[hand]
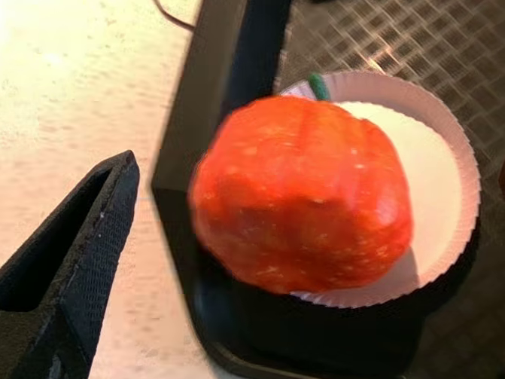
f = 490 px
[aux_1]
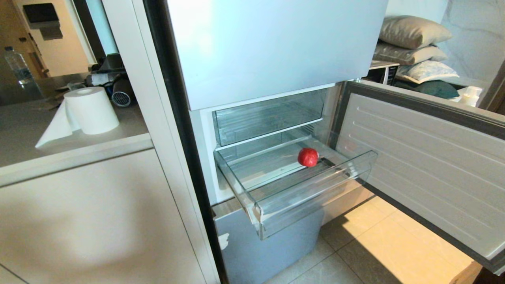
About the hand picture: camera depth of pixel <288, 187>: 6 in
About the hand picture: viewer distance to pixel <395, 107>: 9 in
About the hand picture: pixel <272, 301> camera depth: 9 in
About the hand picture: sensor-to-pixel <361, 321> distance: 9 in
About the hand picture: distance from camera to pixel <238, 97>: 9 in
